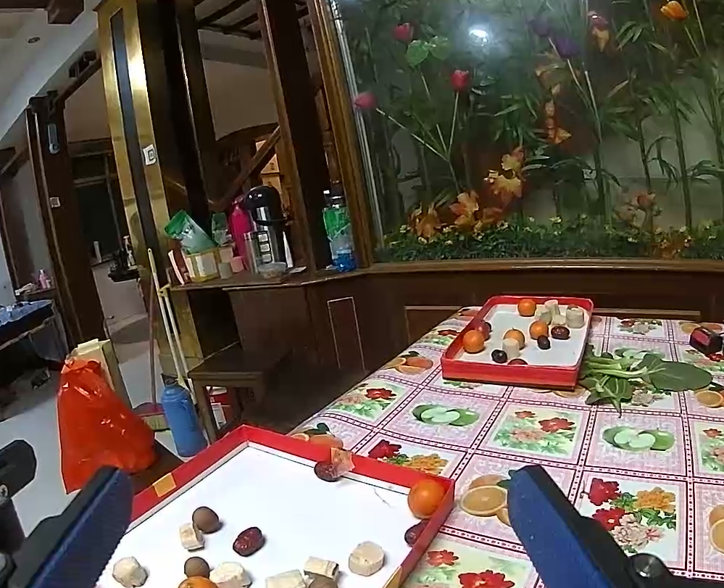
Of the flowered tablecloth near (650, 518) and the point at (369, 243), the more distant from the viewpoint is the point at (369, 243).
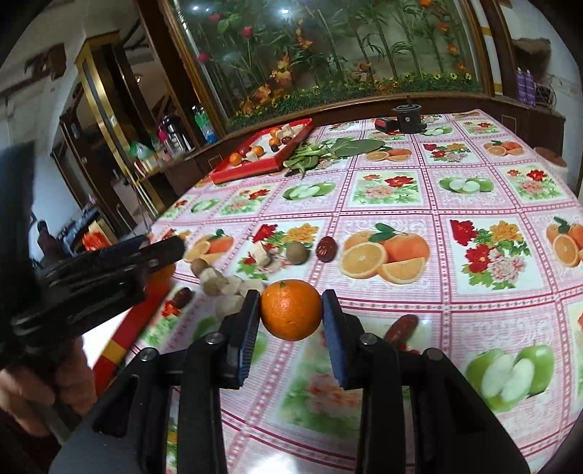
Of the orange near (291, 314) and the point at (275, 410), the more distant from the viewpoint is the point at (275, 410).
